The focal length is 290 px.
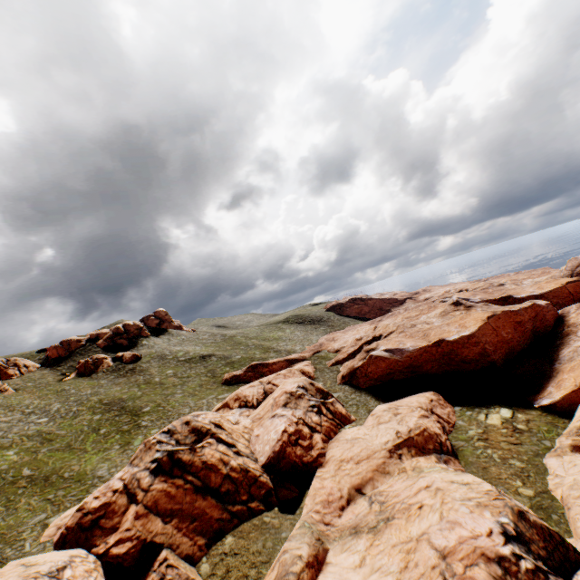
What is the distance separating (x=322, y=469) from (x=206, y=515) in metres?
11.4

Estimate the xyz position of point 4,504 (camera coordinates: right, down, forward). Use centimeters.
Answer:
(-2815, 2110, 2855)

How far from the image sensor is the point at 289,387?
4022cm

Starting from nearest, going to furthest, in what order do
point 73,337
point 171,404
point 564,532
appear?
point 564,532, point 171,404, point 73,337

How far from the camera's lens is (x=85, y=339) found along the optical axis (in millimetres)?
72562

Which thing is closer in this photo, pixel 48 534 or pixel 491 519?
pixel 491 519

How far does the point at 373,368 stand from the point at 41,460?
45693mm

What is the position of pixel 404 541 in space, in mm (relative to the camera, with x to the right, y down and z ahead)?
(7548, 16558, 19094)

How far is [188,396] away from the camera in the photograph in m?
49.8

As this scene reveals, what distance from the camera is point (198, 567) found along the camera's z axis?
22.0 m

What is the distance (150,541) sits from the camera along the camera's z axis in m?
22.0

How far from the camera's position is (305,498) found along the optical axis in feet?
89.6

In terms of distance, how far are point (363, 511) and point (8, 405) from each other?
57107 millimetres

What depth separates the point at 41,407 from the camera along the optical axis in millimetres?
48344

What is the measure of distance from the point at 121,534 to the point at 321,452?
731 inches

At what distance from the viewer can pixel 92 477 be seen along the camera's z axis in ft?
105

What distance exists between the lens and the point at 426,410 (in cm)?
3581

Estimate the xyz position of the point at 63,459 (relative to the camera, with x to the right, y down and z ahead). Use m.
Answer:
(-27.26, 20.49, 34.97)

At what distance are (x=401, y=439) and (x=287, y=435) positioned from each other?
11808 millimetres

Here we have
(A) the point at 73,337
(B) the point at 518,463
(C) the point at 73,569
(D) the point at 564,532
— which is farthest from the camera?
(A) the point at 73,337

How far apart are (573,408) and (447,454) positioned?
60.8 ft

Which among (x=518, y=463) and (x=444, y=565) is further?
(x=518, y=463)

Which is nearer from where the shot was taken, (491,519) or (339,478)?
(491,519)
